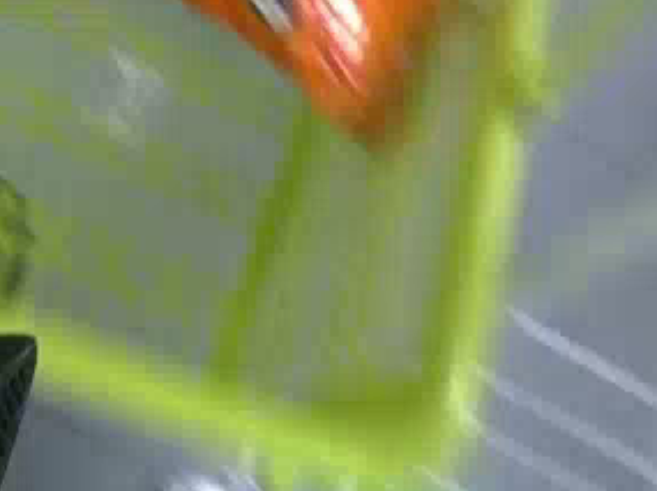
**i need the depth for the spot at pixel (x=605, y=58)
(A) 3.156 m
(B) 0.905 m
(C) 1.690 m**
(C)

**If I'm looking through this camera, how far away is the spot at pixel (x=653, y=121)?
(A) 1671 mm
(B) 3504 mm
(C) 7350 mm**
(A)

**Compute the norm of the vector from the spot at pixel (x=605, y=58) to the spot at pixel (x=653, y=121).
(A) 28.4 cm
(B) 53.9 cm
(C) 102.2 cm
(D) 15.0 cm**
(D)

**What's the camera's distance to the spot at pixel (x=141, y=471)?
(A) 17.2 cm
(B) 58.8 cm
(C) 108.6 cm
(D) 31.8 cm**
(C)

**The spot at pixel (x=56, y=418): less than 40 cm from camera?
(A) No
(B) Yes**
(A)

